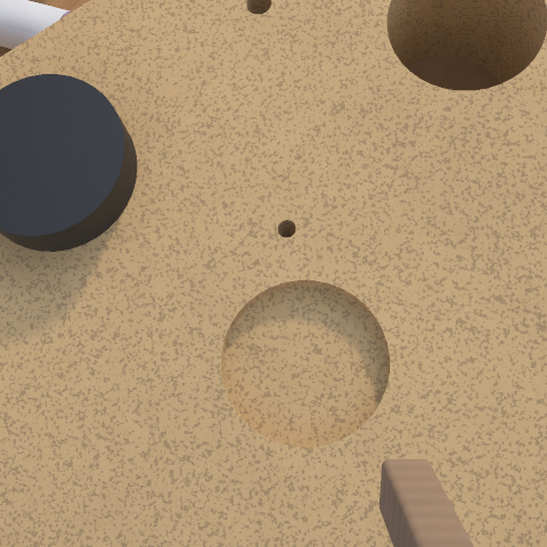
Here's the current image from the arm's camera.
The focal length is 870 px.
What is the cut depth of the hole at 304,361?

0.5 centimeters

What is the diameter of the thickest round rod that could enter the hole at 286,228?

0.4 centimeters

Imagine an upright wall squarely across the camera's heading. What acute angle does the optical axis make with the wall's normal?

74 deg

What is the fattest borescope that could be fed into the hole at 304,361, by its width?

3.7 centimeters

